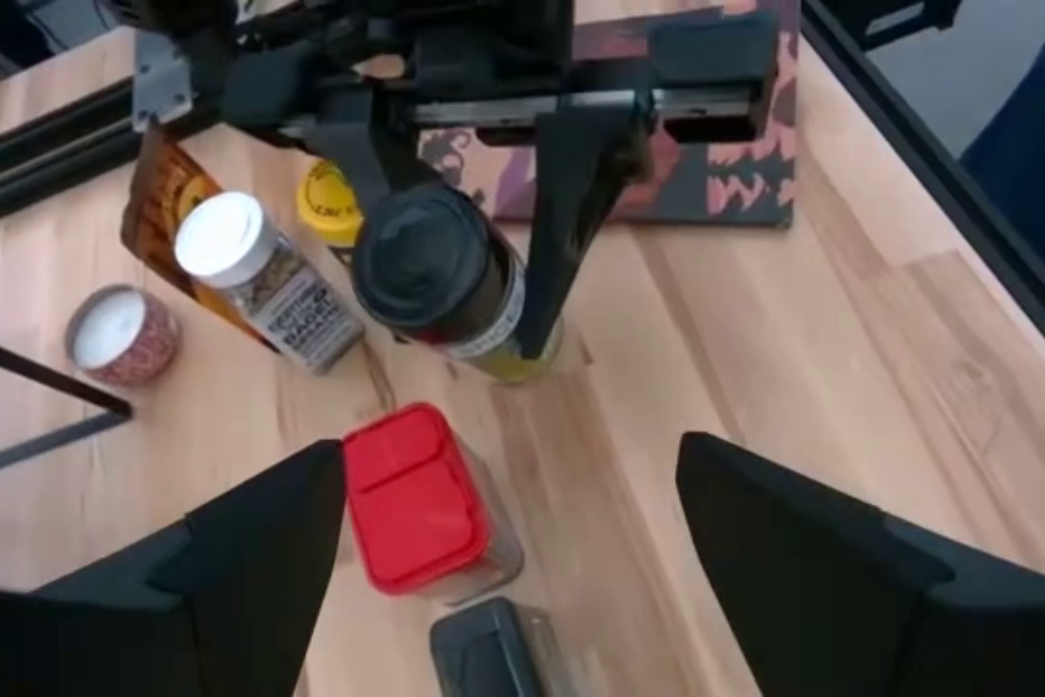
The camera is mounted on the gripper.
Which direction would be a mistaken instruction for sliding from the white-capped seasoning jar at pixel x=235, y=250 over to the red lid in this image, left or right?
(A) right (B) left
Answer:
B
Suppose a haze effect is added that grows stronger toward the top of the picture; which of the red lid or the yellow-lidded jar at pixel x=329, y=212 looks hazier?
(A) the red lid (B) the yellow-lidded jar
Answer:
B
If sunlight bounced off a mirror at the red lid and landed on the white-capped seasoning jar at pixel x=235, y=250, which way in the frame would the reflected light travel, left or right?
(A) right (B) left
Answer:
B
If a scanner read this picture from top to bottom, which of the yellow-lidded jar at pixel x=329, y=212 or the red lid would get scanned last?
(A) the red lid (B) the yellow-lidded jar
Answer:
A
